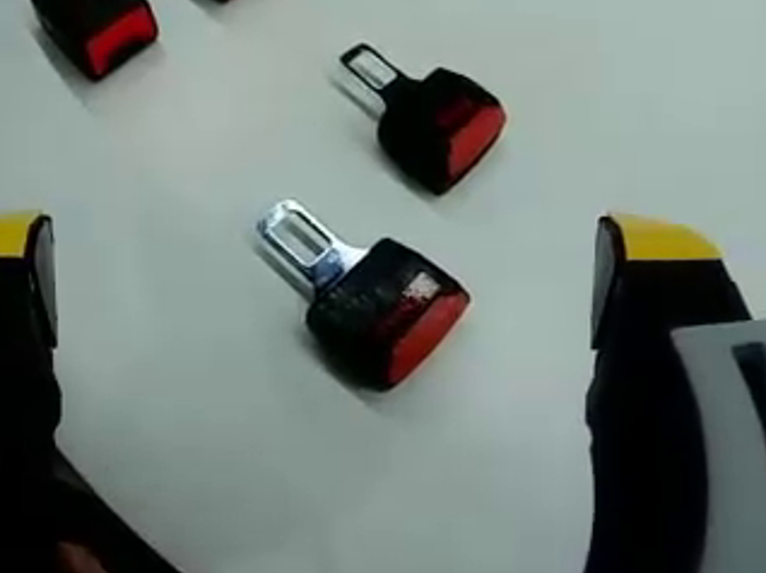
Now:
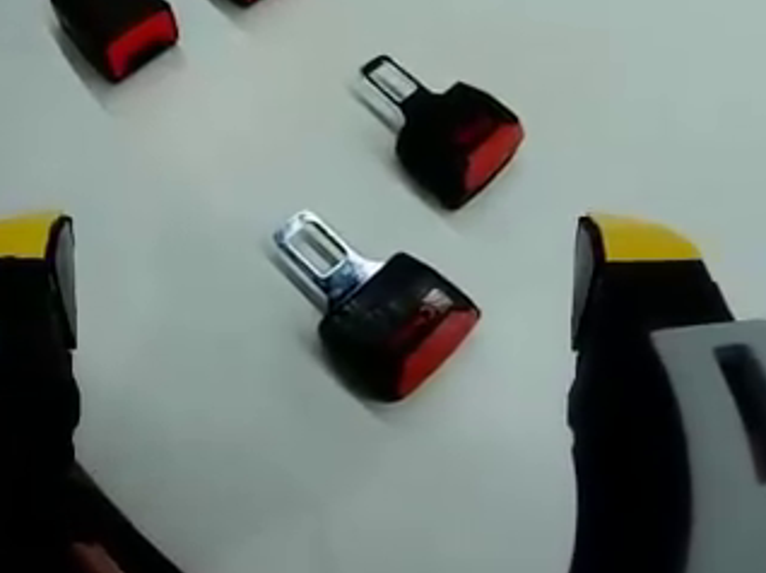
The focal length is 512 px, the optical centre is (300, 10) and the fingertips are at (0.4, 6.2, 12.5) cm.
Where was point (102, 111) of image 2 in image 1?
[83, 109]
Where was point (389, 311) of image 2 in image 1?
[375, 297]
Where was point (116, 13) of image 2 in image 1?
[96, 11]
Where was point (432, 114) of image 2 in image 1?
[412, 100]
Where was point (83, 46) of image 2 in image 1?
[63, 46]
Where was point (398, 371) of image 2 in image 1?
[387, 359]
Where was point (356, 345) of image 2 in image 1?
[343, 333]
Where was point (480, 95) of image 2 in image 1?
[460, 79]
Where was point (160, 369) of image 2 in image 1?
[147, 366]
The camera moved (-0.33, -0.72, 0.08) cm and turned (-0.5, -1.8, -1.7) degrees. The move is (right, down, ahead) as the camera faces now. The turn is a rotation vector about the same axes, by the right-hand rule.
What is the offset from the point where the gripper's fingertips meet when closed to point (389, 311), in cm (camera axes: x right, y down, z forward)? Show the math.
Same point in image 1: (375, 297)
Lens distortion: too large to triangulate
Estimated depth ≈ 16.6 cm
Right of the camera ≈ 3.3 cm
Down from the camera ≈ 11.3 cm
From the fingertips = (right, down, depth) - fingertips = (3.3, 11.3, 16.6) - (0.4, 6.2, 12.5) = (2.9, 5.1, 4.1) cm
Is that point where the fingertips would close? no
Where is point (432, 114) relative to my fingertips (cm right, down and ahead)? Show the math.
Same point in image 1: (412, 100)
Lens distortion: too large to triangulate
Estimated depth ≈ 23.9 cm
Right of the camera ≈ 6.4 cm
Down from the camera ≈ 5.1 cm
From the fingertips = (right, down, depth) - fingertips = (6.4, 5.1, 23.9) - (0.4, 6.2, 12.5) = (6.0, -1.1, 11.4) cm
Is that point where the fingertips would close? no
